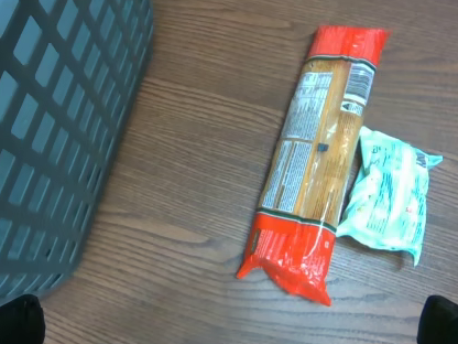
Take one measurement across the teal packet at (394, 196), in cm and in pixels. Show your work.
True span ≈ 6.6 cm
Endpoints: (354, 187), (425, 204)
Span in the image = √((425 − 354)² + (204 − 187)²) = 73 px
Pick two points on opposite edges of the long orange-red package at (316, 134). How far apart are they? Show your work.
True span ≈ 28.4 cm
Endpoints: (283, 288), (340, 26)
Span in the image = √((340 − 283)² + (288 − 26)²) = 268 px
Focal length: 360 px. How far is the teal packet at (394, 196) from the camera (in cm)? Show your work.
Distance = focal length × true span ÷ span in the image = 360 × 6.6 ÷ 73 = 32.5 cm
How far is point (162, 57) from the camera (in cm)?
43.6
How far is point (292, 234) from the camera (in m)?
0.33
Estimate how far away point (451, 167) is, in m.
0.38
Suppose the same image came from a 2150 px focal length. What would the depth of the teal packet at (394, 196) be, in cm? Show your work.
Distance = focal length × true span ÷ span in the image = 2150 × 6.6 ÷ 73 = 194.4 cm
